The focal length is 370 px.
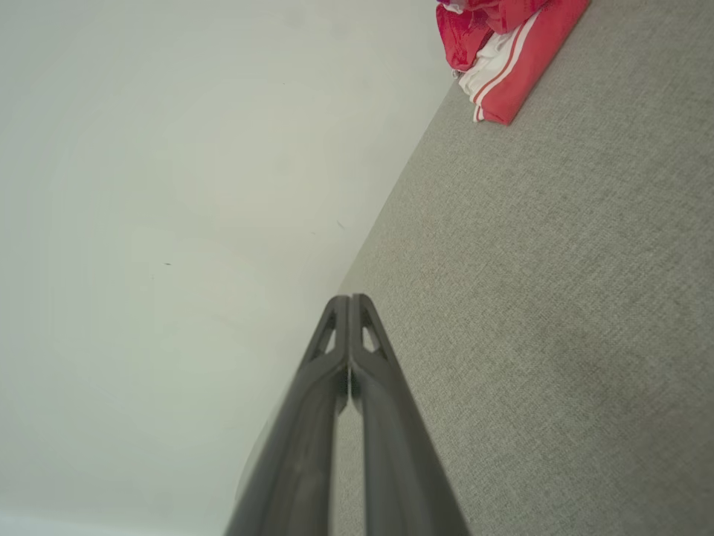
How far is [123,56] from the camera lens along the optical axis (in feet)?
1.663

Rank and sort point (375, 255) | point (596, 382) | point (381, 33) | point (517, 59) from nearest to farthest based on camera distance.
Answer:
point (596, 382)
point (517, 59)
point (375, 255)
point (381, 33)

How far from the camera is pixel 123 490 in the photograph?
34.63 inches

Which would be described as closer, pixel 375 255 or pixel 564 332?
pixel 564 332

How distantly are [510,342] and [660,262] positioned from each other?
3.02 inches

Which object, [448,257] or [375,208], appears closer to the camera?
[448,257]

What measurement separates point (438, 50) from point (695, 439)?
557mm

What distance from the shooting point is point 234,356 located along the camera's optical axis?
73.6 cm

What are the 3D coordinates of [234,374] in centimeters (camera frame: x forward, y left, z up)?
(75.6, 25.7, -22.4)

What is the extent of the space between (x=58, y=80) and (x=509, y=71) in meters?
0.581

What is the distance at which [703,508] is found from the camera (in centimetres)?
10.4

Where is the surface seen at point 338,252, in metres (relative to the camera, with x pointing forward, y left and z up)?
(0.658, 0.034, 0.027)

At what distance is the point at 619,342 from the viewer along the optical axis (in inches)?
5.73

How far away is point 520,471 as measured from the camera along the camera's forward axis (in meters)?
0.160

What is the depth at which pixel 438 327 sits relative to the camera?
10.33 inches

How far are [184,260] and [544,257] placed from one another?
0.599 meters

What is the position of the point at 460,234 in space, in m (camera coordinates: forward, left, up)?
(0.286, -0.080, 0.026)

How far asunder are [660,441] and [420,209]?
0.286m

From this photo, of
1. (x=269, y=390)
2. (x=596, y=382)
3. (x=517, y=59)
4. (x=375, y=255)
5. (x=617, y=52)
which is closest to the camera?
(x=596, y=382)

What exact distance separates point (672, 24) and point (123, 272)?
0.742 m

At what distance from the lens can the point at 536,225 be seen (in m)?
0.211

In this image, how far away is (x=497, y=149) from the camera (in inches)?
11.13

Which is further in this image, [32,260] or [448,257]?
[32,260]
